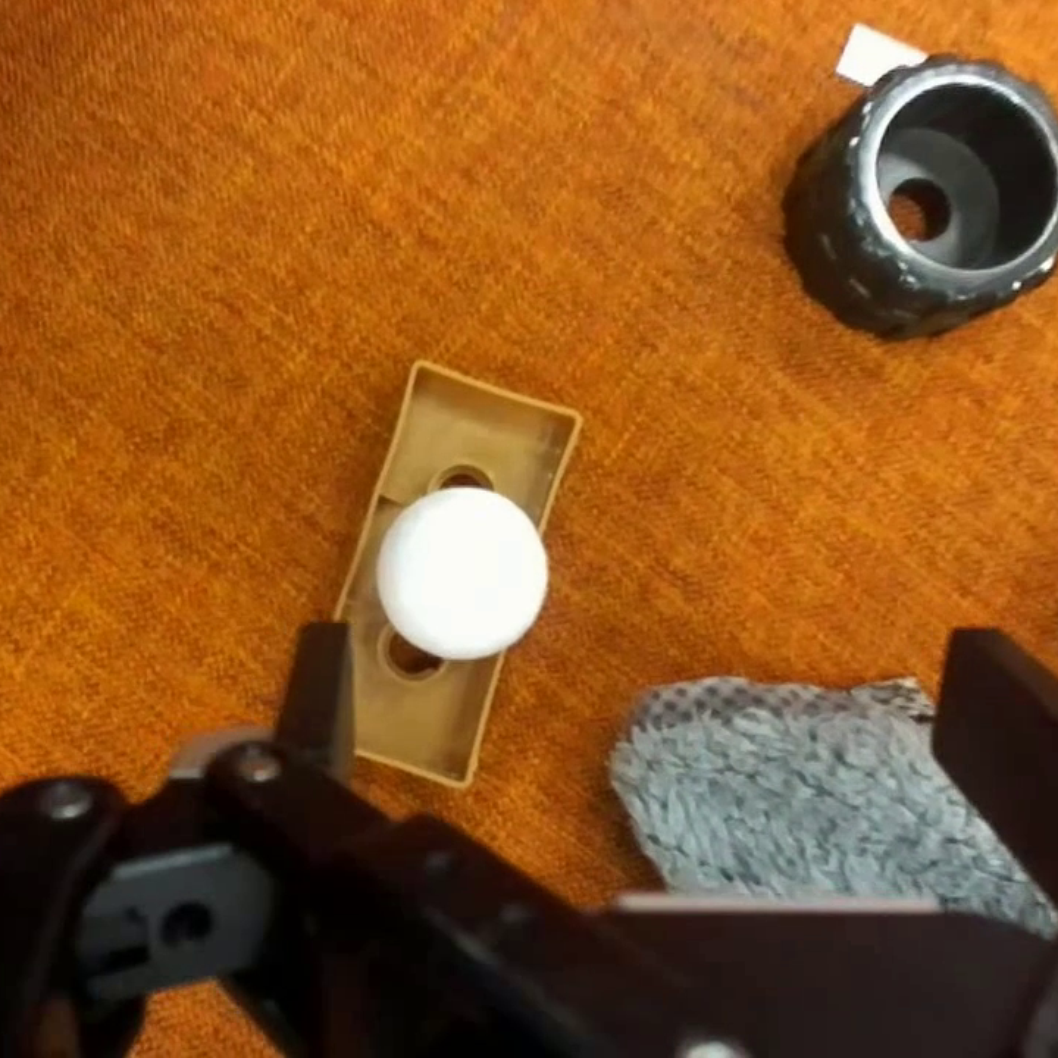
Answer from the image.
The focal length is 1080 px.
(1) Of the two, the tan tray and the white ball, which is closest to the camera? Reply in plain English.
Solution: The white ball, I think.
